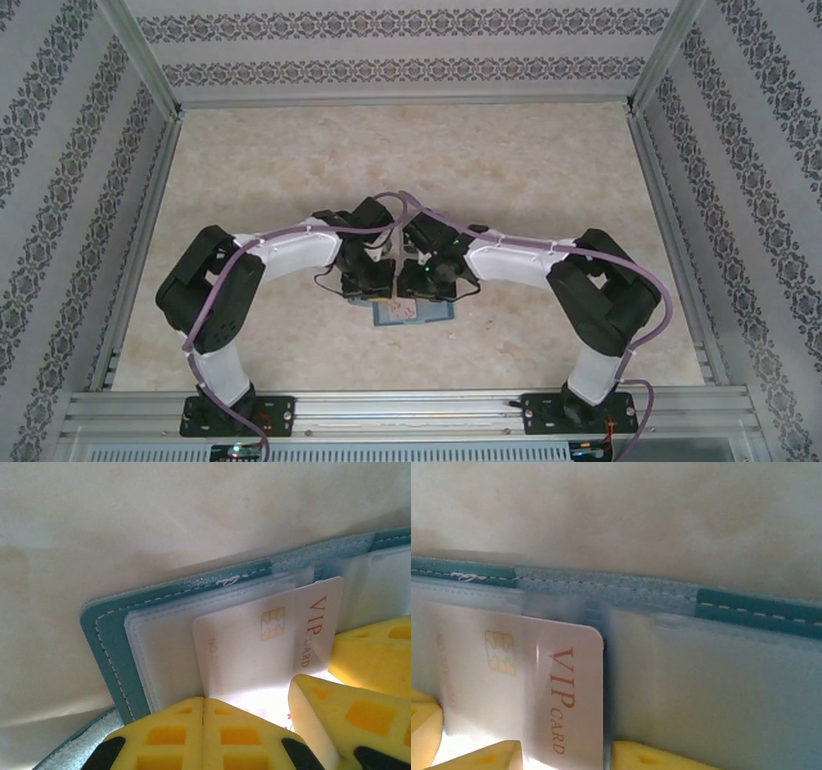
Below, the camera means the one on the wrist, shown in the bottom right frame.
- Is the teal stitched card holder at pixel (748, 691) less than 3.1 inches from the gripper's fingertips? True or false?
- True
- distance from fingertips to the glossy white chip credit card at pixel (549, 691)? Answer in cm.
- Around 1.9 centimeters
